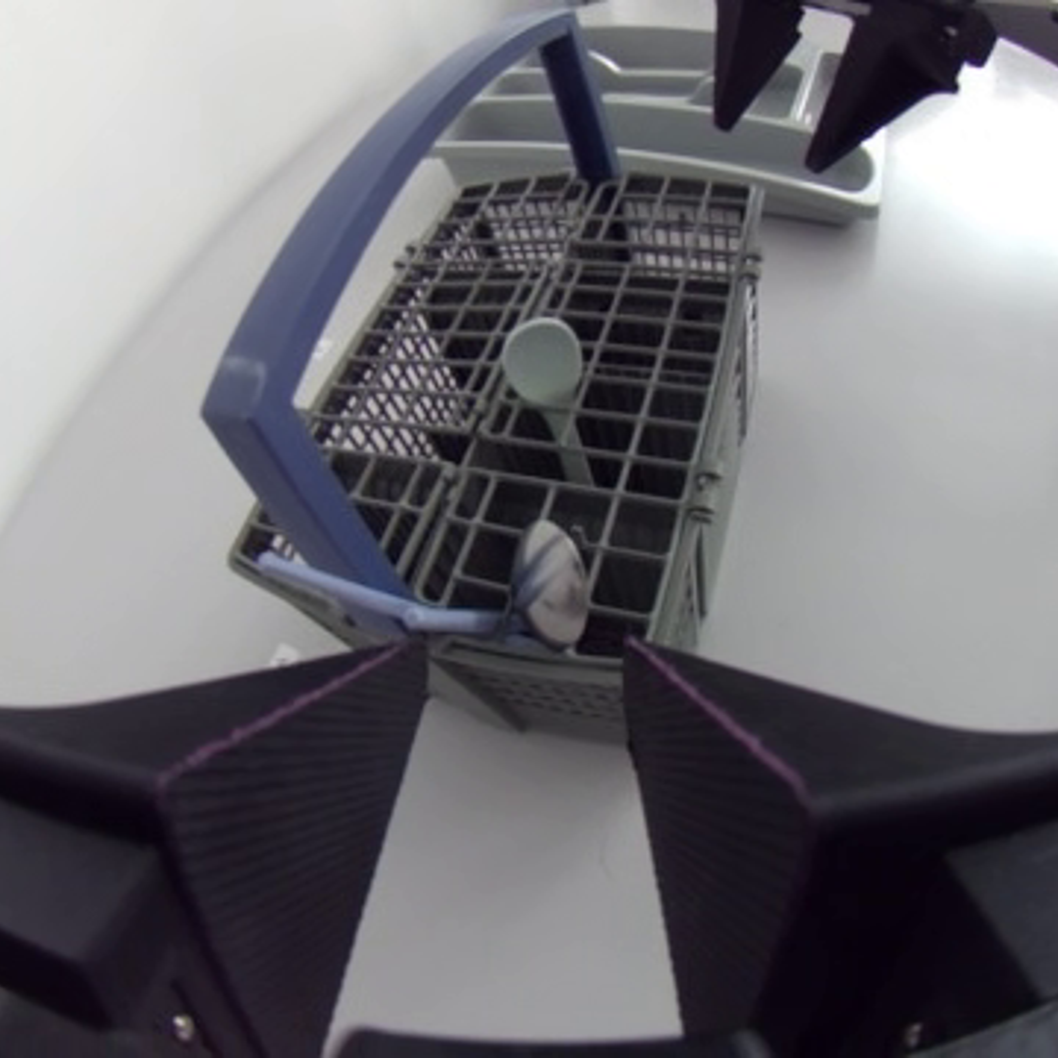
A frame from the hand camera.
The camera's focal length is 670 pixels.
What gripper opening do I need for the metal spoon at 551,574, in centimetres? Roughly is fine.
It's about 2 centimetres across.

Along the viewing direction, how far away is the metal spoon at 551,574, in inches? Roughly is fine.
6 inches or so.

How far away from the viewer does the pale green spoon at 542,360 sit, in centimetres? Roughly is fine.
The depth is 20 centimetres.

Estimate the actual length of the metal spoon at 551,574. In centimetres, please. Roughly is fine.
It comes to about 3 centimetres.

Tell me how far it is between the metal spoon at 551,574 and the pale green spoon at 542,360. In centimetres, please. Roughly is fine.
approx 7 centimetres

